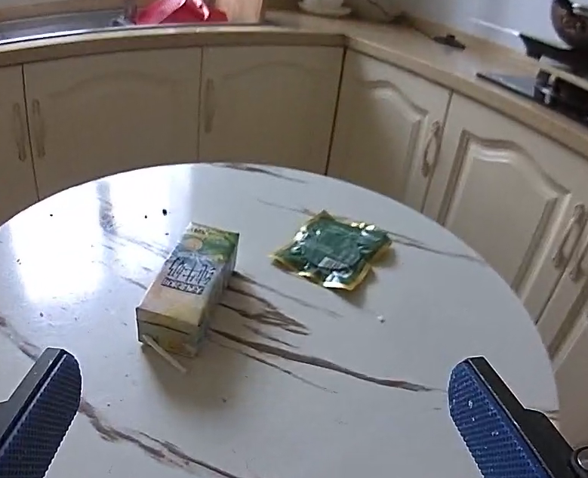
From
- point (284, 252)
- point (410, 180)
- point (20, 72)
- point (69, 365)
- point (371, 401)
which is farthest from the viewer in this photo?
point (410, 180)

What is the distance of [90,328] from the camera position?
1.044 feet

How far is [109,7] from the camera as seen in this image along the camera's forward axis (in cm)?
123.8

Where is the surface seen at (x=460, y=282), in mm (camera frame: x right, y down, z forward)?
(155, 40, 430)

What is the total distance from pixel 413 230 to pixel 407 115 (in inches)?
25.11

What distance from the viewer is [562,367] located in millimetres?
820

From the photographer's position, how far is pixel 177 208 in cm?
47.1

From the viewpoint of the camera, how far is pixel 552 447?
0.260 feet

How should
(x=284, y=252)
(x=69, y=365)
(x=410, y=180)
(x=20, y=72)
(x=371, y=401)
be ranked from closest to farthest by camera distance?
(x=69, y=365)
(x=371, y=401)
(x=284, y=252)
(x=20, y=72)
(x=410, y=180)

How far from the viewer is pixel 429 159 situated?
1.032m

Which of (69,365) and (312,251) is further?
(312,251)

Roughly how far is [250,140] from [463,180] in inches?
20.72

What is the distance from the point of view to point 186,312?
0.978 feet

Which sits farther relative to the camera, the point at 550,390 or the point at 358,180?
the point at 358,180

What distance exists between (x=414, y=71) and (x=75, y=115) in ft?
2.406

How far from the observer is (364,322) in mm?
367

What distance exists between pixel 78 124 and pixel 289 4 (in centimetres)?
102.6

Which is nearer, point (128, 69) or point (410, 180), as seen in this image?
point (128, 69)

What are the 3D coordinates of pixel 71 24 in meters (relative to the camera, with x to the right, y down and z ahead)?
(-0.545, -0.529, 1.019)

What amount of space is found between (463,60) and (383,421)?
3.640ft

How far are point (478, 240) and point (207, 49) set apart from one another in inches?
27.94

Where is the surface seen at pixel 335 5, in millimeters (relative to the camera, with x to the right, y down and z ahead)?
(148, -791, 1508)

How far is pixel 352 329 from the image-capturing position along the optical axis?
1.173ft
